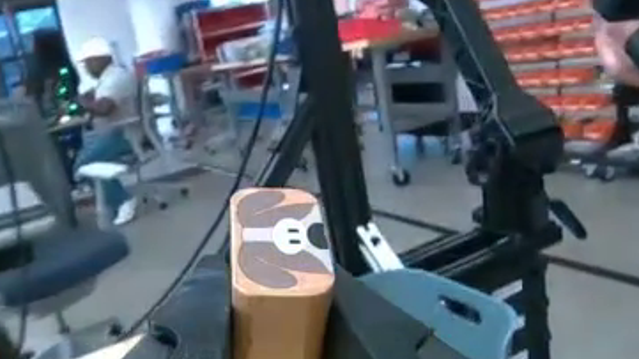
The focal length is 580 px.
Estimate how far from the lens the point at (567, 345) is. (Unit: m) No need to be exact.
Roughly 1.9 m from the viewpoint.

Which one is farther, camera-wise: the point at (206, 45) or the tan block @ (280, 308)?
That's the point at (206, 45).

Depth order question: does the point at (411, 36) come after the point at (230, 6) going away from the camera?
nope

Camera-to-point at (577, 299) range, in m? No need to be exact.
That's 2.2 m.

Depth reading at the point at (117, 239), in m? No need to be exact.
Somewhere near 2.1 m.

